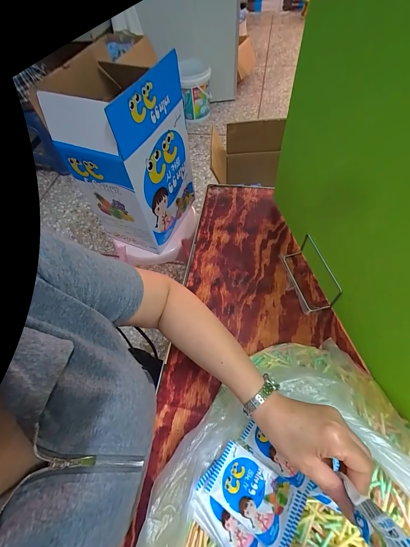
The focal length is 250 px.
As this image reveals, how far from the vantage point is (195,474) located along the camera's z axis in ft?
1.134

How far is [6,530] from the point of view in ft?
0.540

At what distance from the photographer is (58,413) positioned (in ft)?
0.689

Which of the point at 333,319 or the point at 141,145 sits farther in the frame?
the point at 141,145

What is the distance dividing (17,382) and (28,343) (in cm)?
2.9

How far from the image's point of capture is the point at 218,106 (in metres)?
2.243

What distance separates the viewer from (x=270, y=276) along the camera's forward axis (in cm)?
59.7

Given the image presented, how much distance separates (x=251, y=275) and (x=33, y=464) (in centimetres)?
49.1

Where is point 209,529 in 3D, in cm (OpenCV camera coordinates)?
(0.6, 32.6, 32.1)

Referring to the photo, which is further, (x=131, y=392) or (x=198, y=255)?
(x=198, y=255)

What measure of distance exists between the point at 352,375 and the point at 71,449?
0.440m

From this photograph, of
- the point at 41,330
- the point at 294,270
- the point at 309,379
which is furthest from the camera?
the point at 294,270

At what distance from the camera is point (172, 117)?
0.712 m

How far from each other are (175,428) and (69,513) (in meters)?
0.277

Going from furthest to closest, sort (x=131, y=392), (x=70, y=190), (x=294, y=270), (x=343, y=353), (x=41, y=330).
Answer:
1. (x=70, y=190)
2. (x=294, y=270)
3. (x=343, y=353)
4. (x=131, y=392)
5. (x=41, y=330)

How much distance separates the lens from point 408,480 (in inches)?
12.59

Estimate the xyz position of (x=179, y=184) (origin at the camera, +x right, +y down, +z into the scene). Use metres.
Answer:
(-0.086, -0.304, 0.862)

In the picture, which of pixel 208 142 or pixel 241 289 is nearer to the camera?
pixel 241 289

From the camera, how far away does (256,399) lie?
29.4cm

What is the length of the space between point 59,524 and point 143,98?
71.5cm

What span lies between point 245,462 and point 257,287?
0.332 m

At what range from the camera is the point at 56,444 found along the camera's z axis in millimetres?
207

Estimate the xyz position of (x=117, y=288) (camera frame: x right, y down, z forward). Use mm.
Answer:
(-103, 18, 295)
